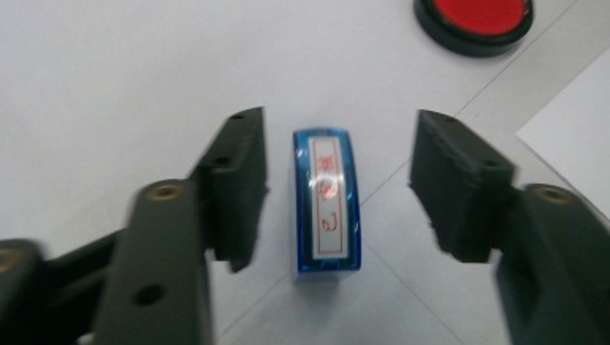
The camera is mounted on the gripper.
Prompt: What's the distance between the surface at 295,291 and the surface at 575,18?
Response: 23.7 centimeters

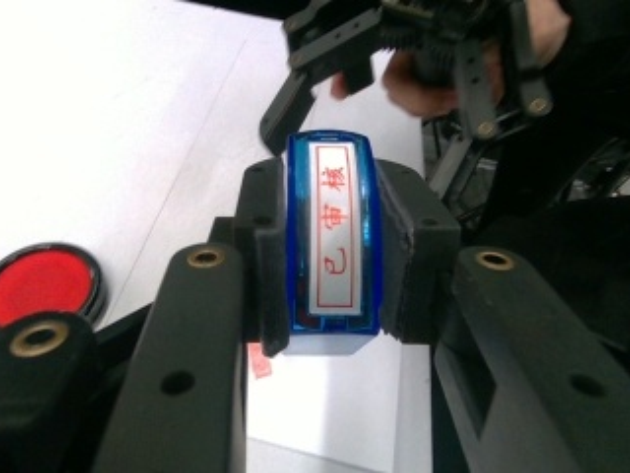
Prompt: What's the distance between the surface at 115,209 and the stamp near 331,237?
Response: 25.1 centimeters

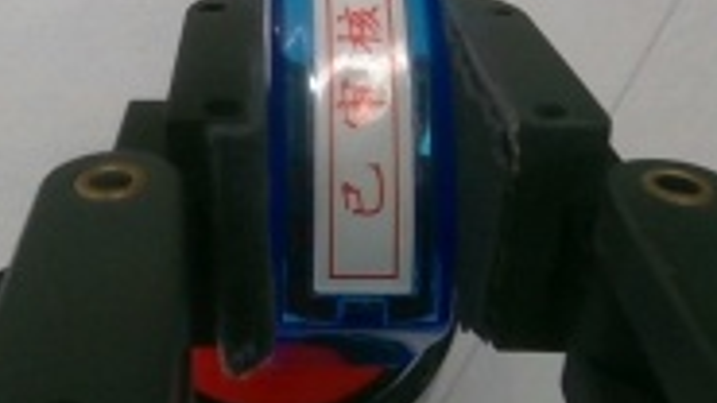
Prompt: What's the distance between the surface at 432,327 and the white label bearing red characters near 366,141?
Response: 2.4 centimeters

